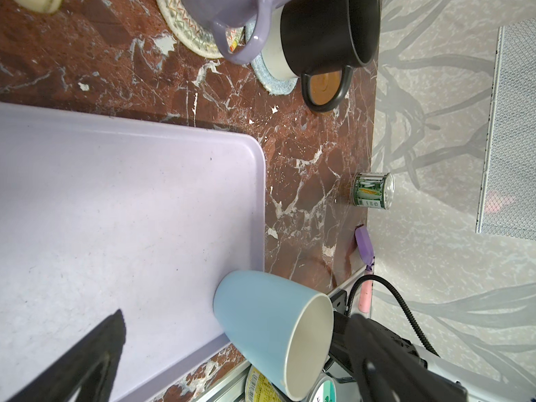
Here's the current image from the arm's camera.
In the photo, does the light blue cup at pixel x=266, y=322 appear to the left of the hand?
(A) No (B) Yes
A

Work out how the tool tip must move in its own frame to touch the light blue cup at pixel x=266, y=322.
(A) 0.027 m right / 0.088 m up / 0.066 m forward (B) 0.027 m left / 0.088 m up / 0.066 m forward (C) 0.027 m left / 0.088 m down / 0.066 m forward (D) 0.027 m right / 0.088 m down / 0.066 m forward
D

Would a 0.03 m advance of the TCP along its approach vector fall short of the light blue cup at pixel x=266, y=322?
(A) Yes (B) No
A

